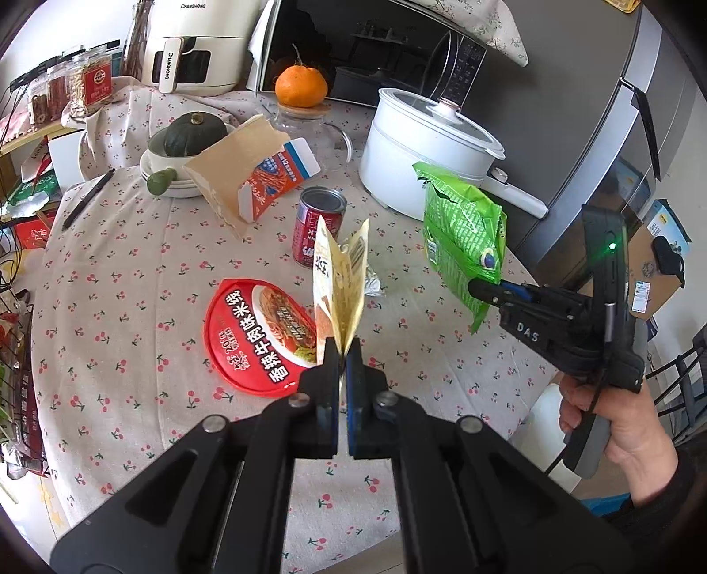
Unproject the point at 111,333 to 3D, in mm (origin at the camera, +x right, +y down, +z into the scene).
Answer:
(-230, 56, 194)

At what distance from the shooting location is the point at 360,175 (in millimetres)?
467

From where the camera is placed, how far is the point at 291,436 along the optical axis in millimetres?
67

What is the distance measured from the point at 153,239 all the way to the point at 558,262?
3.005ft

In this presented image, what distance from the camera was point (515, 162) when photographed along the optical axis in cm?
55.6

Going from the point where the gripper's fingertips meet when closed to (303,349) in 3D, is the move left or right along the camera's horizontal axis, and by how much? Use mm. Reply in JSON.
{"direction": "left", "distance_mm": 32}

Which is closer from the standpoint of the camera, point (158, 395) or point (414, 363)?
point (158, 395)

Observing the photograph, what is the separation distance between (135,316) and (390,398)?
266mm

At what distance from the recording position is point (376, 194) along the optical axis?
0.44 m

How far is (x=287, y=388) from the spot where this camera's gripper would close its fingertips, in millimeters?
99

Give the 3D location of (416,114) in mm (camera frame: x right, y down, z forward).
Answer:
(102, -223, 313)

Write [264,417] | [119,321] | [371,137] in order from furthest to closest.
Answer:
[371,137] > [119,321] > [264,417]

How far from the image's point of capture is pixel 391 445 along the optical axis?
0.220 feet

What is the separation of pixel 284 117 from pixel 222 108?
0.17 meters

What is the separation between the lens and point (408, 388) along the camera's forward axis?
0.26 m

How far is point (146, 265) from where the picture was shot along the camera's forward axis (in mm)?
259

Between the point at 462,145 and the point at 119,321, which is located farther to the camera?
the point at 462,145

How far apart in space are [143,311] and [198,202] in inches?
7.50

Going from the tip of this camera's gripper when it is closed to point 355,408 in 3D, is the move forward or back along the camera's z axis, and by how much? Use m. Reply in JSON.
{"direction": "back", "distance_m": 0.054}

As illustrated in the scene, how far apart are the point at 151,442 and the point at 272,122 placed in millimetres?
451

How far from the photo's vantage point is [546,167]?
472 mm

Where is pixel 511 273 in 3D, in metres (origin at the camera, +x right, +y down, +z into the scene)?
(0.317, -0.009, 0.439)

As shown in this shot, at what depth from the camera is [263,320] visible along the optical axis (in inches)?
9.02

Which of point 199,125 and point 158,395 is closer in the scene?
point 158,395

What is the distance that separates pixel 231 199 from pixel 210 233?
54 mm

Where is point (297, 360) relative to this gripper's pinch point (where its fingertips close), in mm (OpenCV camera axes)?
(-36, 33, 81)

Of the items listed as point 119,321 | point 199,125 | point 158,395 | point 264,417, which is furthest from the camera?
point 199,125
